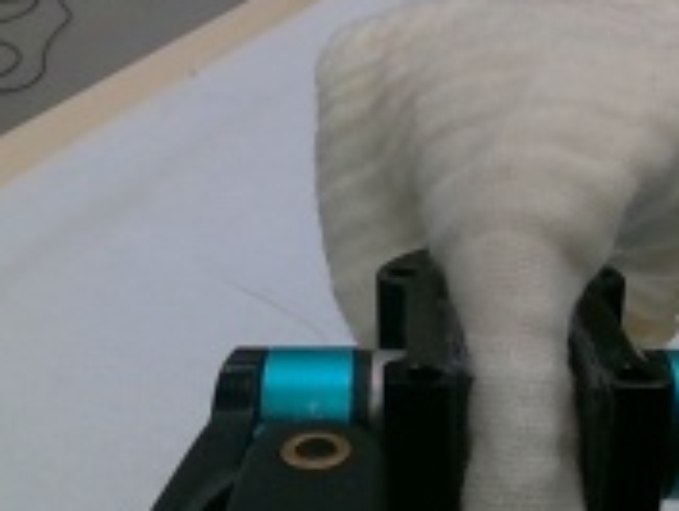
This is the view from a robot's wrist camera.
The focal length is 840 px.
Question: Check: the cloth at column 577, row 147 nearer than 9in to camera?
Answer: Yes.

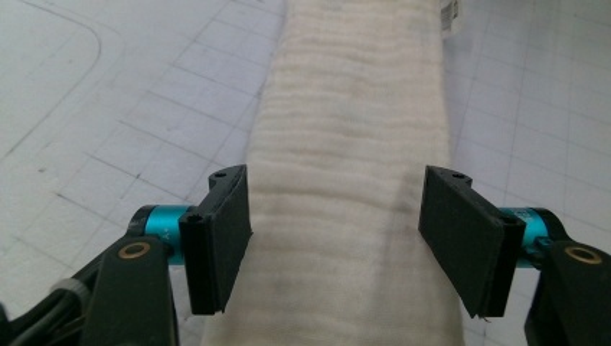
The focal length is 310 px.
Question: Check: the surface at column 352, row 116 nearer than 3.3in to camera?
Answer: No.

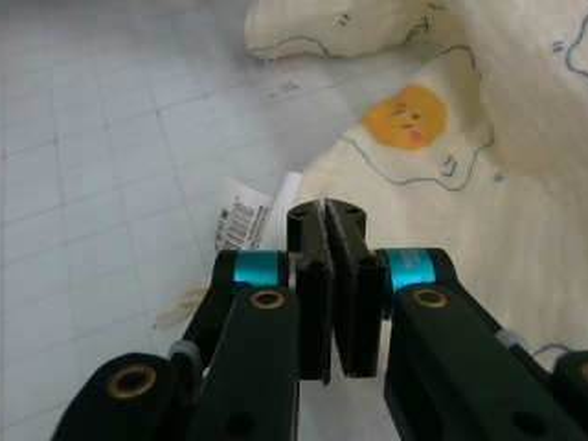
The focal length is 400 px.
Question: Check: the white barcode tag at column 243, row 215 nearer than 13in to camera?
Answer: Yes.

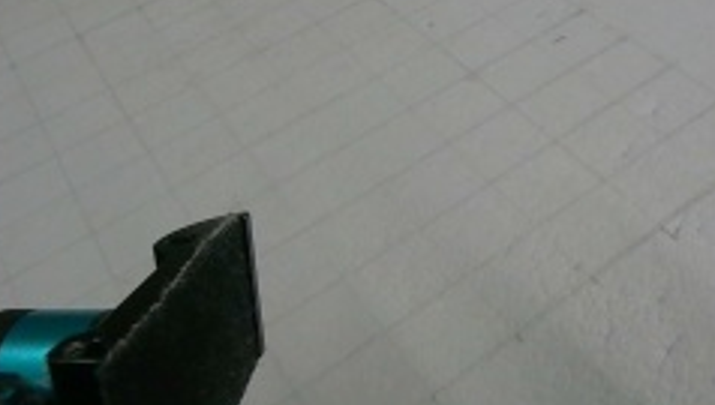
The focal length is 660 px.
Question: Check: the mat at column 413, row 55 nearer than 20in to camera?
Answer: Yes.

